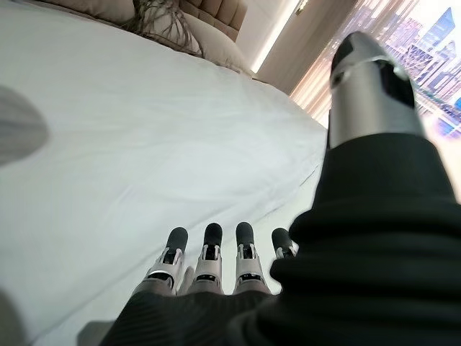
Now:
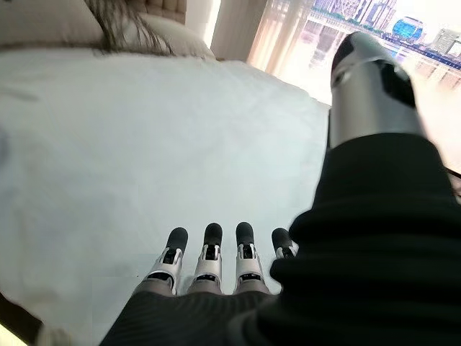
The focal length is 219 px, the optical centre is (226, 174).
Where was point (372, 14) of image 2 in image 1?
[436, 81]
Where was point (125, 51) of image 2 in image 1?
[152, 39]
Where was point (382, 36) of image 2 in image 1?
[441, 107]
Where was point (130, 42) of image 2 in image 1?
[158, 31]
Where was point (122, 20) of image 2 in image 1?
[158, 9]
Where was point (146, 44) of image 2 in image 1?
[176, 39]
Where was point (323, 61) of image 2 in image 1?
hidden
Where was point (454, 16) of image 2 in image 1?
out of view
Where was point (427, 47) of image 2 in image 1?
out of view
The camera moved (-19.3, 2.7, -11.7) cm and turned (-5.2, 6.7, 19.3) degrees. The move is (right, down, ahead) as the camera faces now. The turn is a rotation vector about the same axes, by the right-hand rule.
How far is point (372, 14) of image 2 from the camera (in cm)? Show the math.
Match in image 1: (436, 81)
Lens distortion: small
Corrected for the turn = (436, 81) rotated by (5.2, -6.7, -19.3) degrees = (359, 8)
Disparity in x = 359 - 372 = -13 px
Pixels from centre = 359 - 226 = 133 px
Depth = (focal length * move right - pixels from centre * move ahead) / disparity = (219 * (-19.3) - 133 * (-11.7)) / (-13) = (-4226.7 - (-1556.1)) / (-13) = -2670.6 / (-13) = 205.4 cm
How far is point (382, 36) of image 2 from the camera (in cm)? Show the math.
Match in image 1: (441, 107)
Lens distortion: small
Corrected for the turn = (441, 107) rotated by (5.2, -6.7, -19.3) degrees = (370, 32)
Disparity in x = 370 - 382 = -12 px
Pixels from centre = 370 - 226 = 144 px
Depth = (focal length * move right - pixels from centre * move ahead) / disparity = (219 * (-19.3) - 144 * (-11.7)) / (-12) = (-4226.7 - (-1684.8)) / (-12) = -2541.9 / (-12) = 211.8 cm
